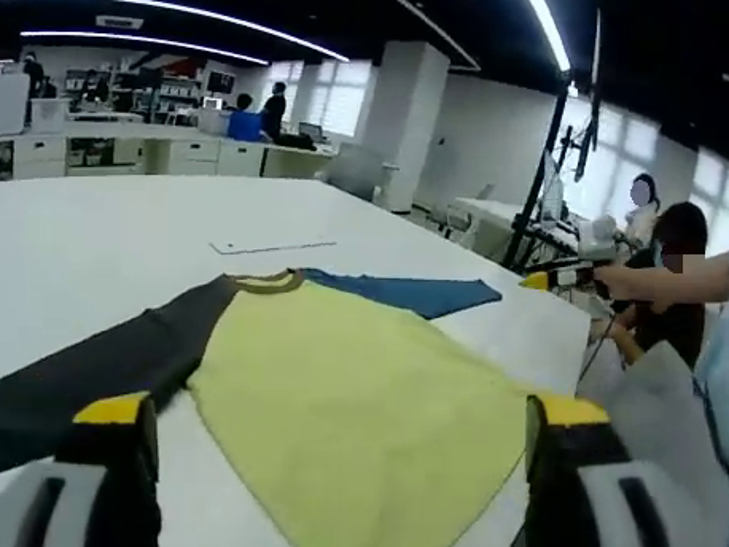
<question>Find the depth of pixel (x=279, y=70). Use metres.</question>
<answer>5.74</answer>
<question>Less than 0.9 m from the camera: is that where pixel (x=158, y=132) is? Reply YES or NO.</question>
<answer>NO</answer>
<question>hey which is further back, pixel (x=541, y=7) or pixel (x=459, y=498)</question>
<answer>pixel (x=541, y=7)</answer>
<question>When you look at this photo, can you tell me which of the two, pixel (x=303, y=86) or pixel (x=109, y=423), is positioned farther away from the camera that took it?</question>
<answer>pixel (x=303, y=86)</answer>
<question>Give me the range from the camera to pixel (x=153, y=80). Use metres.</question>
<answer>4.17</answer>
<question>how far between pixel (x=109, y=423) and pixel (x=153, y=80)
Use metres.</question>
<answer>6.32</answer>
